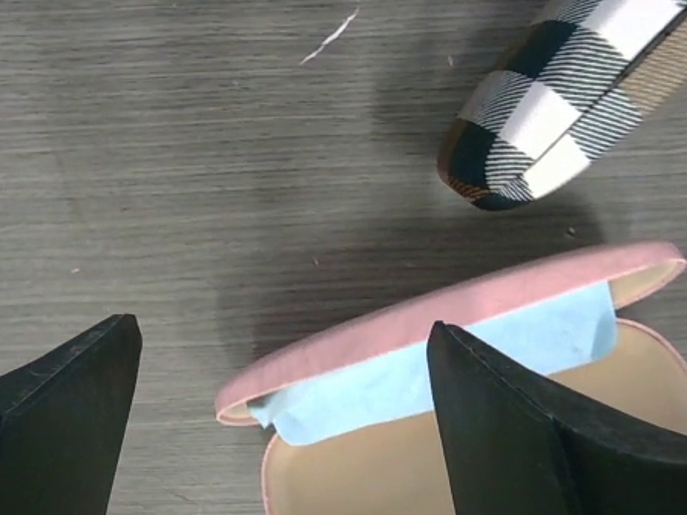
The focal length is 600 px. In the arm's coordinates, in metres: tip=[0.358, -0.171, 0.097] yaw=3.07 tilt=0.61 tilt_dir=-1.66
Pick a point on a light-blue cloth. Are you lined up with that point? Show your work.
Light-blue cloth: at (568, 331)
Spot straight below the gripper: (281, 248)
Offset right in the image: about 0.107 m
Offset up in the image: about -0.028 m
Image right, in the arm's axes = (cos(yaw), sin(yaw)) = (cos(3.07), sin(3.07)) = (-0.997, 0.072)
Image up, in the arm's axes = (-sin(yaw), cos(yaw)) = (-0.072, -0.997)
Move = offset right * image right + offset up * image up = 0.107 * (-0.997, 0.072) + (-0.028) * (-0.072, -0.997) = (-0.105, 0.036) m
Goal = tip + move = (0.358, -0.171) + (-0.105, 0.036) = (0.253, -0.135) m
Length of the move = sqrt((-0.105)^2 + 0.036^2) = 0.111 m
Lined up (within 0.02 m)? 0.111 >= 0.02, so no
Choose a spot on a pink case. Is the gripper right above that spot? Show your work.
Pink case: at (356, 500)
Spot straight below the gripper: (281, 248)
Offset right in the image: about 0.029 m
Offset up in the image: about -0.090 m
Image right, in the arm's axes = (cos(yaw), sin(yaw)) = (cos(3.07), sin(3.07)) = (-0.997, 0.072)
Image up, in the arm's axes = (-sin(yaw), cos(yaw)) = (-0.072, -0.997)
Move = offset right * image right + offset up * image up = 0.029 * (-0.997, 0.072) + (-0.090) * (-0.072, -0.997) = (-0.022, 0.092) m
Goal = tip + move = (0.358, -0.171) + (-0.022, 0.092) = (0.336, -0.079) m
Length of the move = sqrt((-0.022)^2 + 0.092^2) = 0.095 m
Lined up (within 0.02 m)? 0.095 >= 0.02, so no
